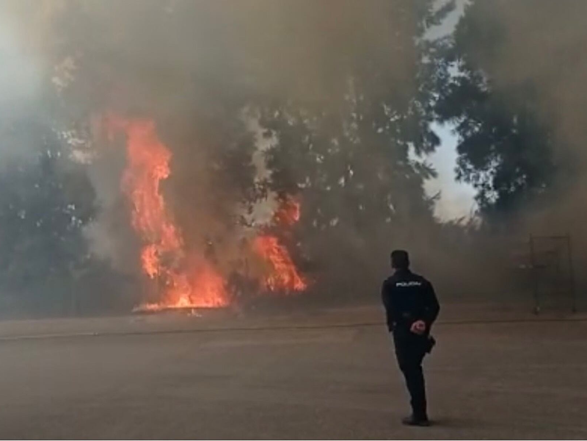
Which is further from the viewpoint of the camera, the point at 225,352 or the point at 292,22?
the point at 292,22

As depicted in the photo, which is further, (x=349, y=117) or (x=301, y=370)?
(x=349, y=117)

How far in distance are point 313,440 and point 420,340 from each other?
1.28 meters

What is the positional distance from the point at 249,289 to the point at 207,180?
12.2ft

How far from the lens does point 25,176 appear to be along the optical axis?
31703 mm

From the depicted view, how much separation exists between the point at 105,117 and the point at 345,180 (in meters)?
8.10

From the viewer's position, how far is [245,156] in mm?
28256

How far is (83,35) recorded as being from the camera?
28.2 metres

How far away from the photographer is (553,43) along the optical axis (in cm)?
2370

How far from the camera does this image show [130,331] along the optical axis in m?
19.9

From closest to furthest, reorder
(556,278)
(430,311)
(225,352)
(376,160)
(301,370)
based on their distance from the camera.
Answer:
(430,311), (301,370), (225,352), (556,278), (376,160)

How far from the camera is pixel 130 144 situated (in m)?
28.3

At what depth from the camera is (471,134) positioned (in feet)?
91.2

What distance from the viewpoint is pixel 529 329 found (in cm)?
1568

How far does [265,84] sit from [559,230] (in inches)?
385

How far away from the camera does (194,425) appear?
24.5 ft

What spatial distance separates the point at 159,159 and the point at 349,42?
7.03m

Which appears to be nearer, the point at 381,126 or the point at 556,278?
the point at 556,278

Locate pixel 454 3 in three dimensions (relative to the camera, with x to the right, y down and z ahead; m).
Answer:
(5.37, -7.23, 29.36)

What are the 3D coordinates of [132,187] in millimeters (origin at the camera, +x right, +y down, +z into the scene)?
(-5261, -1083, 28638)

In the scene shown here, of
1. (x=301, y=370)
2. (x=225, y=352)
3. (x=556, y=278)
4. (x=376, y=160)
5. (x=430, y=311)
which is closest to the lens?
(x=430, y=311)

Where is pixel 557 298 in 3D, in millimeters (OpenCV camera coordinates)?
(6795, 2017, 22670)

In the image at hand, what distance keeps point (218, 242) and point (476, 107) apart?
9.08 metres
